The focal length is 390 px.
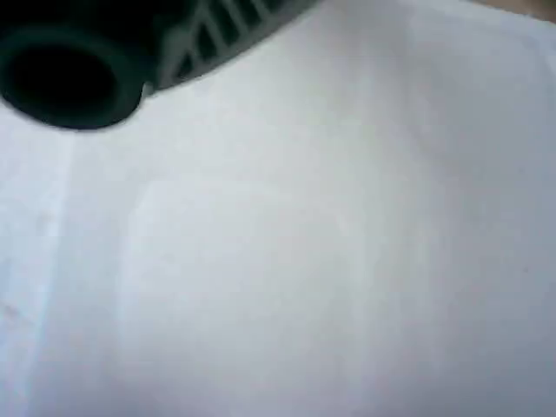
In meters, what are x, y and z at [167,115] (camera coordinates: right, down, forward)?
(-0.031, -0.024, 0.102)

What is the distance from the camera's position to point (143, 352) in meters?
0.079

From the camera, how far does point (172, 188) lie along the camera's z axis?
0.310ft

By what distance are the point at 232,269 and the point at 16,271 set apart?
0.044 meters

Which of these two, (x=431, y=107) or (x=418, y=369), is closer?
(x=418, y=369)

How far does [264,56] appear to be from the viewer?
11.7cm

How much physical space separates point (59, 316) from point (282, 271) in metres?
0.047

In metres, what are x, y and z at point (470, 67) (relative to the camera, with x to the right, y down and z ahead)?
(0.062, -0.048, 0.134)

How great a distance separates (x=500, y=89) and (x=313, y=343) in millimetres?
106

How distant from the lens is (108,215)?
0.089m

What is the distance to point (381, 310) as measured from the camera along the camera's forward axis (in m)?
0.093

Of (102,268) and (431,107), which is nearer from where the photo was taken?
(102,268)

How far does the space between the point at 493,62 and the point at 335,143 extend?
0.072m

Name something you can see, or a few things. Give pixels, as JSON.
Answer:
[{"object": "sleeve", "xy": [65, 78]}]

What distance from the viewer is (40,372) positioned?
74 mm

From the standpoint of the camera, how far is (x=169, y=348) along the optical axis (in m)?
0.080

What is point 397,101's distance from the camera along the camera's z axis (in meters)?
0.121
